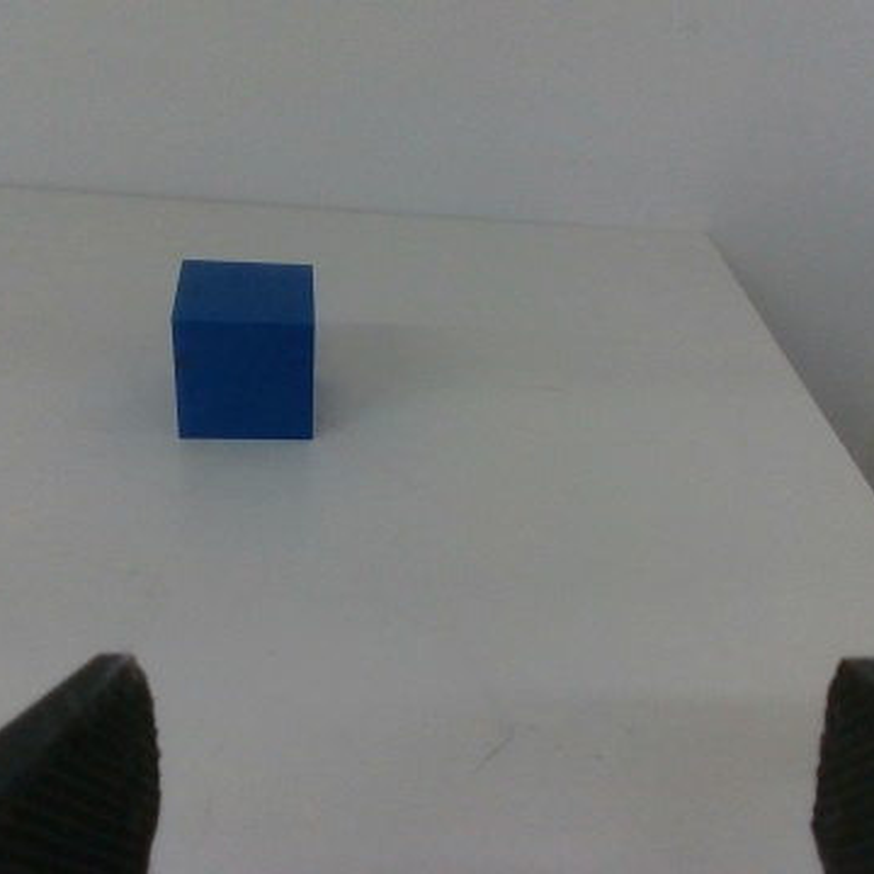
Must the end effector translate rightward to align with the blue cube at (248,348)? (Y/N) N
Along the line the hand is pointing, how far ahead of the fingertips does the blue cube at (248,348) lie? approximately 29 cm
